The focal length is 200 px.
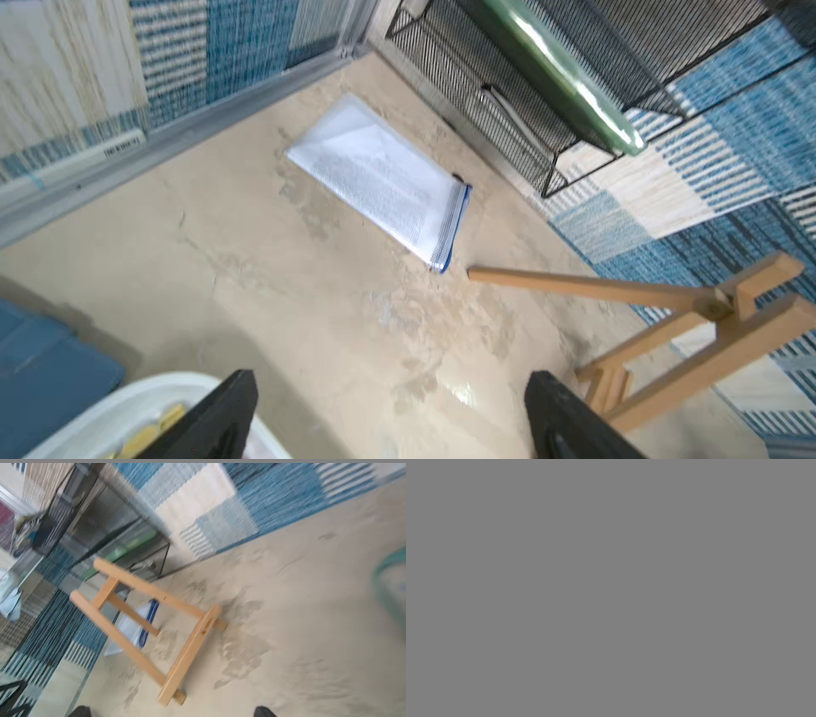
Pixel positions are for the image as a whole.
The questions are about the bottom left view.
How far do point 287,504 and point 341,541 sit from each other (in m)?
0.151

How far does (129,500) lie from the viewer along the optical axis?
567 millimetres

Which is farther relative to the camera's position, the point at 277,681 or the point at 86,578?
the point at 86,578

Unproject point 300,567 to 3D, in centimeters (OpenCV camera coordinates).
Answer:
(17.0, -3.6, 39.5)

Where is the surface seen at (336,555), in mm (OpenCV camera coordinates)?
(210, -49, 366)

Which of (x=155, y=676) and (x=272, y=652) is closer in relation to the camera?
(x=272, y=652)

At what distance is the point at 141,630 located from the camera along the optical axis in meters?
0.578

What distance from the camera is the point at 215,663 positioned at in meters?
0.378

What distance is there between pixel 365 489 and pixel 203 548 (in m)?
0.357

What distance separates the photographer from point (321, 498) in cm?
46.1

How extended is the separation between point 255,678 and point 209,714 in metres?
0.095

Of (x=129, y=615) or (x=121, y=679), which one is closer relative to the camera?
(x=129, y=615)

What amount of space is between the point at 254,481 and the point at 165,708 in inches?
18.83

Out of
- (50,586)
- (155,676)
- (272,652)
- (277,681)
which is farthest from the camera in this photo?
(50,586)

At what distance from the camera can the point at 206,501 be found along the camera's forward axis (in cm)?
52.1

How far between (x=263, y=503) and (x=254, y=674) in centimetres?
35.4

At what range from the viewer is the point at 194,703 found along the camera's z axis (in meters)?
0.352

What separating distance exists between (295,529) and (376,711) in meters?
0.326

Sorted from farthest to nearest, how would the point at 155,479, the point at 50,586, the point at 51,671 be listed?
1. the point at 50,586
2. the point at 51,671
3. the point at 155,479

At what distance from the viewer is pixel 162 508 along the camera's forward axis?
56.4 centimetres

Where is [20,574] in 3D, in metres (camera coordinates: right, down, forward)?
(-0.592, -0.049, 0.567)

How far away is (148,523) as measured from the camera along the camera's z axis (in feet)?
1.980

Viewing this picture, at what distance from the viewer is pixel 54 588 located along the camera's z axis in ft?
2.293
